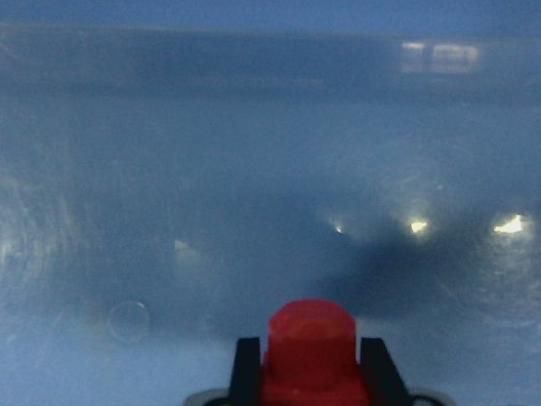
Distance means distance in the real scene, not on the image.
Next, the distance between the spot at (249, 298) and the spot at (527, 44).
14.0 cm

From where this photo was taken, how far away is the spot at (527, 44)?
17.0 cm

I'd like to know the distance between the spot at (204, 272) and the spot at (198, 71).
7.5 cm

